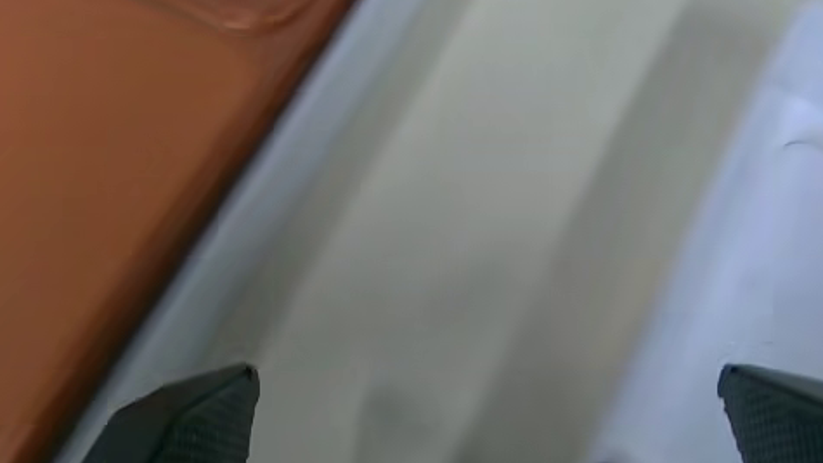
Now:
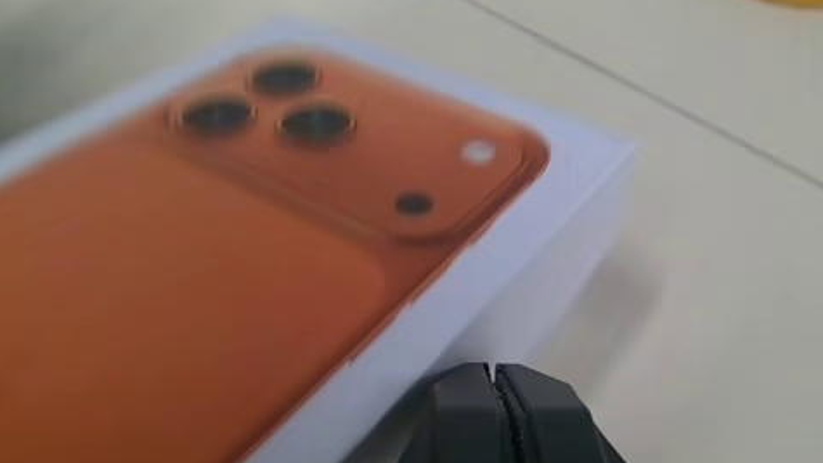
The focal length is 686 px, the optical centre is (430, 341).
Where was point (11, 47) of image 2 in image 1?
out of view
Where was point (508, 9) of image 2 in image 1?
out of view
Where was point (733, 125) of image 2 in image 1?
out of view
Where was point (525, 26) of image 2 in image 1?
out of view
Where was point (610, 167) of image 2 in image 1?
out of view
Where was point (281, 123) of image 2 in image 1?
out of view
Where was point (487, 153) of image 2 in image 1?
out of view
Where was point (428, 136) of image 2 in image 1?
out of view
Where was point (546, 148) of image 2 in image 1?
out of view
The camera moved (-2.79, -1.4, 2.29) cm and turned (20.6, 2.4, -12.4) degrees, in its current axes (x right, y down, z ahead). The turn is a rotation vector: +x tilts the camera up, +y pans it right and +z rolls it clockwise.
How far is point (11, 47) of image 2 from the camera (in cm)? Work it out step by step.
Same point in image 1: out of view, so can't triangulate
Depth ≈ 19.9 cm
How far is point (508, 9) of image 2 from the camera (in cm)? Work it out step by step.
Same point in image 1: out of view, so can't triangulate
Depth ≈ 25.5 cm
